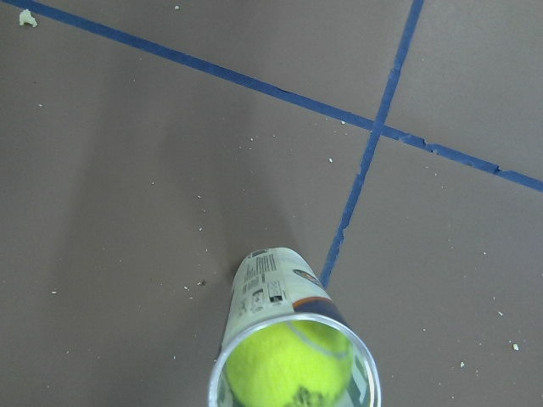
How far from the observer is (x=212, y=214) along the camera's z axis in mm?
373

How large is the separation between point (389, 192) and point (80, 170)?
291 millimetres

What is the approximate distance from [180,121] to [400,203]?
0.728 feet

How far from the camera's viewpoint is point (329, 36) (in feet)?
1.205

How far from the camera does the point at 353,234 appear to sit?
14.92 inches

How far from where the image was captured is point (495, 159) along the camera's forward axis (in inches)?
14.98

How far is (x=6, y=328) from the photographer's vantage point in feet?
1.220

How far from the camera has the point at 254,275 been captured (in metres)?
0.266

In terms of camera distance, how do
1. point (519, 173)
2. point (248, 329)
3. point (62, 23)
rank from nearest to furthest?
point (248, 329), point (62, 23), point (519, 173)

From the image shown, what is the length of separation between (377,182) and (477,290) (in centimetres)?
14.6

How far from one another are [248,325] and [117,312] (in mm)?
230

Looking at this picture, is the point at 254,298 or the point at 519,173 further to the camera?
the point at 519,173

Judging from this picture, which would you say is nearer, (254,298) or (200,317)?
(254,298)

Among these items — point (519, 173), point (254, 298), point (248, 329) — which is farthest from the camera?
point (519, 173)

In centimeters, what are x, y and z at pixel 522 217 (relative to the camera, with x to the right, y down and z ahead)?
(24.5, 1.1, 38.5)

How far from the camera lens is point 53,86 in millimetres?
362

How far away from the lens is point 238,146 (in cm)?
37.0

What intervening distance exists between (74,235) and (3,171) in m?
0.087

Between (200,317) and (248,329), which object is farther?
(200,317)

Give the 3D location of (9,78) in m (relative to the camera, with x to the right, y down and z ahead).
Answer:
(-0.241, -0.117, 0.360)

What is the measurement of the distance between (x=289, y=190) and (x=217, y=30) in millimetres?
161

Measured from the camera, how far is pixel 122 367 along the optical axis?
37.9 centimetres

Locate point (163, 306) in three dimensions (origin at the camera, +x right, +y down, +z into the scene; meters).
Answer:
(-0.104, 0.096, 0.376)
